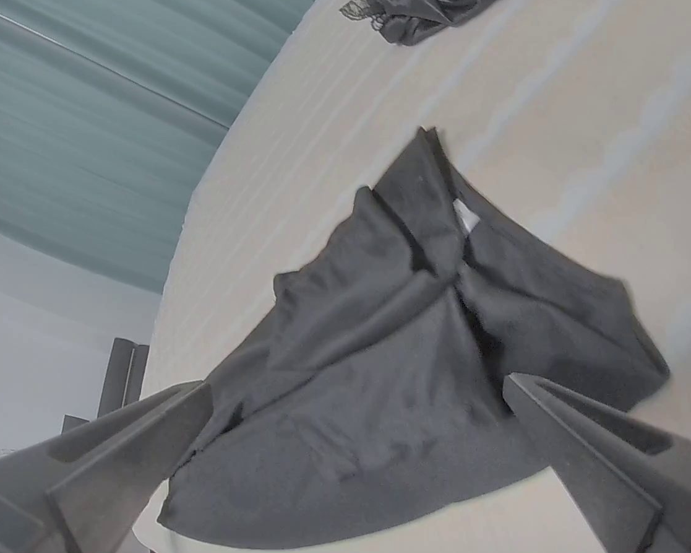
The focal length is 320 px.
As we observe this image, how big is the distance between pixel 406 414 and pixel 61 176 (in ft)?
7.61

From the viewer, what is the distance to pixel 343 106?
1.185ft

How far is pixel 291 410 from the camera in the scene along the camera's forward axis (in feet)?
0.77

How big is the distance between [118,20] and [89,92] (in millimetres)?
419

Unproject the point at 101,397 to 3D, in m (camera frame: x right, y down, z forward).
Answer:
(-1.575, 0.843, 1.756)

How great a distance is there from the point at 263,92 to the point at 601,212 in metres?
1.05

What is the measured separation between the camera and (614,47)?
11.3cm

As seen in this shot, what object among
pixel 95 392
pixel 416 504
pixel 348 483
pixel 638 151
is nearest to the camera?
pixel 638 151

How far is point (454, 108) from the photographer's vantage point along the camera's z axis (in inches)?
8.17

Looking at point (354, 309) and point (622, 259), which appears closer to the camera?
point (622, 259)

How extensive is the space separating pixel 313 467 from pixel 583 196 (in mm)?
222

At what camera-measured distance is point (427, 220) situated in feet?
0.62

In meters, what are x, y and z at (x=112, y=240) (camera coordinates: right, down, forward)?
(-1.655, -0.203, 1.971)

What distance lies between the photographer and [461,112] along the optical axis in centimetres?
20.1

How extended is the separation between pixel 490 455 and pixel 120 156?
6.822ft

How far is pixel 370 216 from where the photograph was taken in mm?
227

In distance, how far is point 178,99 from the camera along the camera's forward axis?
1365mm

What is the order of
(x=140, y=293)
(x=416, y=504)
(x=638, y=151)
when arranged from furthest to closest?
(x=140, y=293) > (x=416, y=504) > (x=638, y=151)

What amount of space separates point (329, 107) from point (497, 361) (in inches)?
15.24

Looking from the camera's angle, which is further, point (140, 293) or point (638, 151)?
point (140, 293)

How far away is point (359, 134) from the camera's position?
0.31m

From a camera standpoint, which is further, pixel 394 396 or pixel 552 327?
pixel 394 396

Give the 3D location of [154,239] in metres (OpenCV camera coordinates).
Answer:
(-1.340, -0.226, 2.048)
